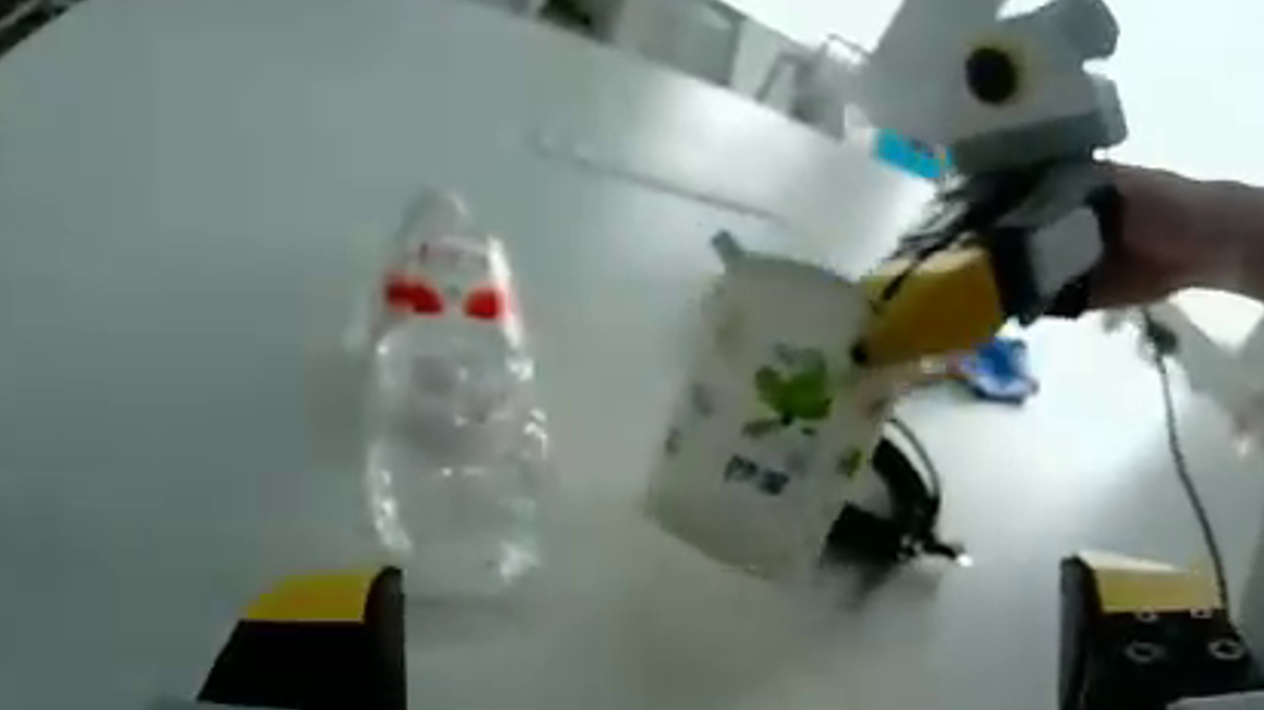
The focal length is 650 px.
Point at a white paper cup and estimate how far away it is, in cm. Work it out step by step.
Location: (778, 414)
Edges: (732, 566), (823, 270)
Size in pixels = √((823 - 732)² + (566 - 270)²) = 310 px
Real size ≈ 9.5 cm
Depth = focal length × real size / size in pixels = 650 × 9.5 / 310 = 19.9 cm
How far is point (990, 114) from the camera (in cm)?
24.0
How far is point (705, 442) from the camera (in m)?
0.19
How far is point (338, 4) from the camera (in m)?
0.58
